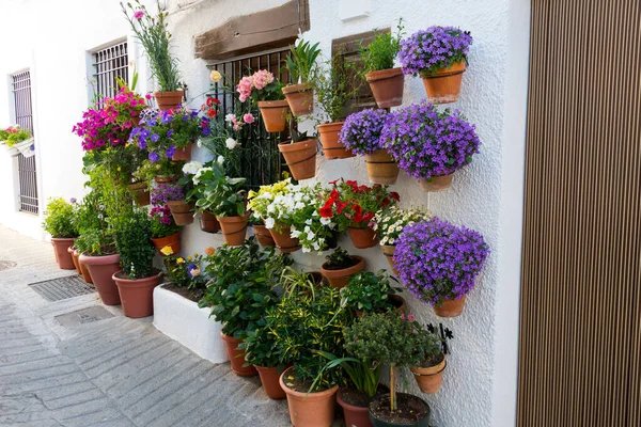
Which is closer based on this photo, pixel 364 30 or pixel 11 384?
pixel 364 30

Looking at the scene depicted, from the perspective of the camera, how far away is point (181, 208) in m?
5.43

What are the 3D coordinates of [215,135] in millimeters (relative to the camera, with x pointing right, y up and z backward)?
(-1055, 787, -5418)

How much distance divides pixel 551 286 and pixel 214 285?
2592mm

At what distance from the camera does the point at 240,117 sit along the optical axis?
5176 mm

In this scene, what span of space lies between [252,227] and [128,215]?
186 cm

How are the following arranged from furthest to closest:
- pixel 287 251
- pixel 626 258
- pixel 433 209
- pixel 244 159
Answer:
pixel 244 159, pixel 287 251, pixel 433 209, pixel 626 258

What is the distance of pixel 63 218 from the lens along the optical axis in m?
7.70

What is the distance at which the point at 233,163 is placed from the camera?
17.0ft

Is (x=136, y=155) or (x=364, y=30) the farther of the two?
(x=136, y=155)

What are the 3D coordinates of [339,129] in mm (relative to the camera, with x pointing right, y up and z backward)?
(127, 568, -3660)

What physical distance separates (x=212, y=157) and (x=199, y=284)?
1281 millimetres

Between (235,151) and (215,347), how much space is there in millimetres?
1874

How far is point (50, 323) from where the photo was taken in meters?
5.68

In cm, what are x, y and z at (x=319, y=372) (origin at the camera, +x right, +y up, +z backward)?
(0, -102, -349)

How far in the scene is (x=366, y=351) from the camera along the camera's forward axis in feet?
10.1

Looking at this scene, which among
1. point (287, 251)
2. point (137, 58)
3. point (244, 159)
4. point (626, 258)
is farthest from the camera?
point (137, 58)

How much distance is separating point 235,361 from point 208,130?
231 centimetres

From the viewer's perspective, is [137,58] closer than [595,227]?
No

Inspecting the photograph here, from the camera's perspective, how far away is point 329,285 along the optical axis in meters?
4.16

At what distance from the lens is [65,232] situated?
7688 millimetres

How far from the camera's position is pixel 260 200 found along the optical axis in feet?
13.6

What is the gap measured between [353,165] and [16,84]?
9.39 m
